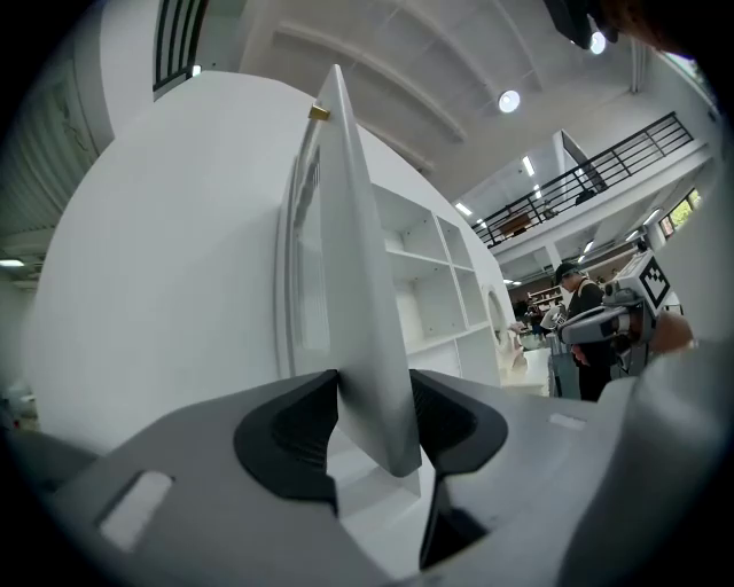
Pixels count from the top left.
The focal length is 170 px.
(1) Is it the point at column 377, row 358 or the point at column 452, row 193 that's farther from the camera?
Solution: The more distant is the point at column 452, row 193.
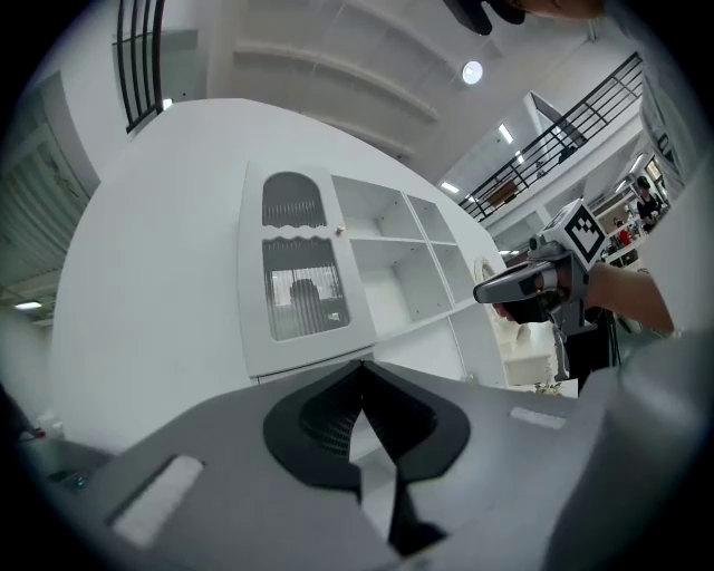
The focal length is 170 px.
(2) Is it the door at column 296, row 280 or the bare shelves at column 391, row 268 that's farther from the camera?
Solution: The more distant is the bare shelves.
